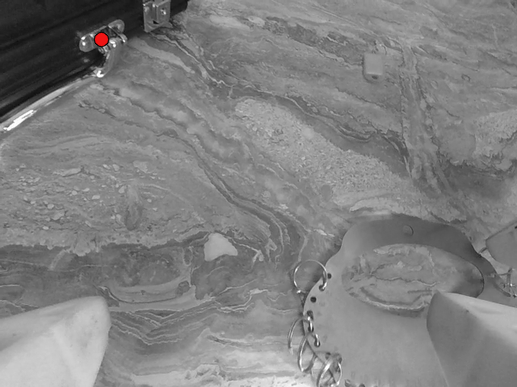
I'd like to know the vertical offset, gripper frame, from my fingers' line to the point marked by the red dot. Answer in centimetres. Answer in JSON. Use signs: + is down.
{"down_cm": -7.4}
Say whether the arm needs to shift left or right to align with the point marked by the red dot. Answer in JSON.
{"estimate": "left"}
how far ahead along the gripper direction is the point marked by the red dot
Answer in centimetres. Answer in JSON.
{"estimate_cm": 16.0}
